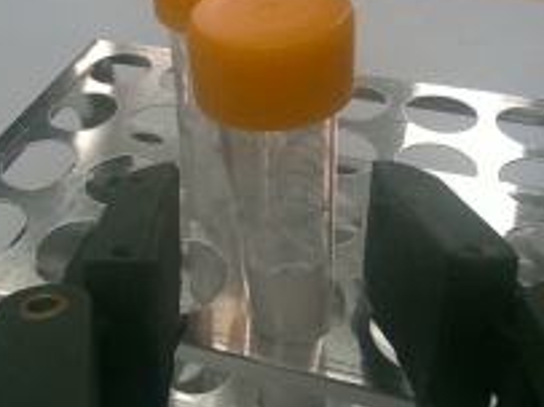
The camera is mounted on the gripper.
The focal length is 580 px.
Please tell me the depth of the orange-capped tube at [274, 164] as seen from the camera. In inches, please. 3.2 in.
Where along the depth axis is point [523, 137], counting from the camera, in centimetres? 15.4 cm.
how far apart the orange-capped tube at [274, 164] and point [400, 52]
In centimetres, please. 26.6 cm.
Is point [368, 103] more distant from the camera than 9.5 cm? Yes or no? Yes.
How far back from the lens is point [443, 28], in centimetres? 34.7 cm.
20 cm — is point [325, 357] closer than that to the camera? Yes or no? Yes.
